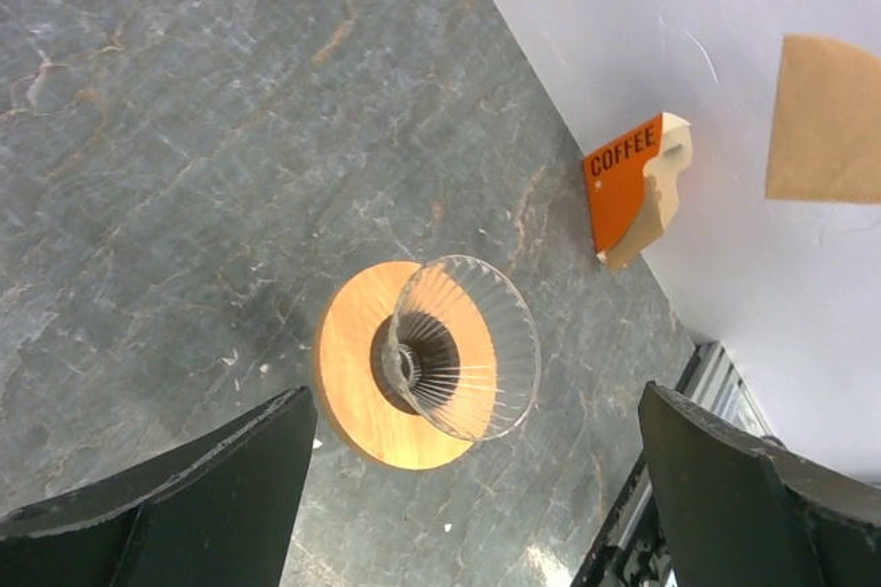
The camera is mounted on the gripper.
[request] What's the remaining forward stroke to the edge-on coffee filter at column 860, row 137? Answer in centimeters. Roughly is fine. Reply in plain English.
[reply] In the gripper's forward direction, the gap from the tips to the edge-on coffee filter at column 860, row 137 measures 27 cm.
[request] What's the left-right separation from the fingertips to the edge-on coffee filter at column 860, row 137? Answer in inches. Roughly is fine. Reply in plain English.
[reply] The left/right gap between the gripper fingers and the edge-on coffee filter at column 860, row 137 measures 10 in right.
